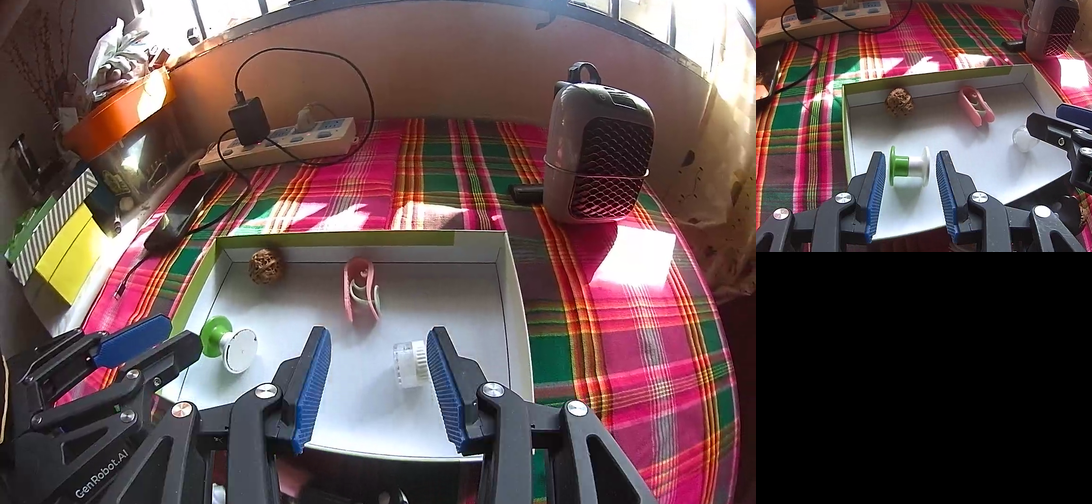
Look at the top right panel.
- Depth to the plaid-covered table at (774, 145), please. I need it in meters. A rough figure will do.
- approximately 0.19 meters
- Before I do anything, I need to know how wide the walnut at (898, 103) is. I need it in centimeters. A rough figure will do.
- approximately 3 centimeters
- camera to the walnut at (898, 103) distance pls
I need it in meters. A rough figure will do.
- approximately 0.20 meters
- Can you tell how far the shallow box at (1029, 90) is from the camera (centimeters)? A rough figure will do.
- approximately 26 centimeters
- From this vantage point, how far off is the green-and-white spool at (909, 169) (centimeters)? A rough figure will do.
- approximately 16 centimeters
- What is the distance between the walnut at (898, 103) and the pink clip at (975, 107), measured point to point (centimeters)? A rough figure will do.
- approximately 9 centimeters
